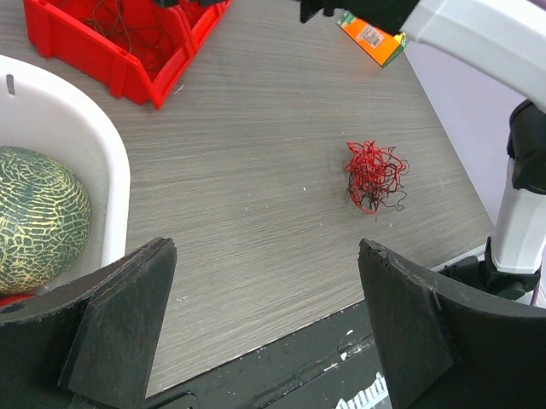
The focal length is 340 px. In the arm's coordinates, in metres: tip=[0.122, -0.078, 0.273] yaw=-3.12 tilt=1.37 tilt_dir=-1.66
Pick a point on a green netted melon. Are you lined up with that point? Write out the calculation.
Green netted melon: pixel (44, 200)
Going straight down, the gripper lands at: (153, 320)
Error right in the image ≈ -0.110 m
Error up in the image ≈ 0.063 m
Image right, in the arm's axes = (cos(yaw), sin(yaw)) = (cos(-3.12), sin(-3.12)) = (-1.000, -0.022)
Image up, in the arm's axes = (-sin(yaw), cos(yaw)) = (0.022, -1.000)
Move = error right × image right + error up × image up = -0.110 × (-1.000, -0.022) + 0.063 × (0.022, -1.000) = (0.111, -0.061) m
Goal = tip + move = (0.122, -0.078) + (0.111, -0.061) = (0.233, -0.139) m
Length of the move = √(0.111² + (-0.061)²) = 0.127 m
Lined up (within 0.02 m)? 0.127 ≥ 0.02, so no
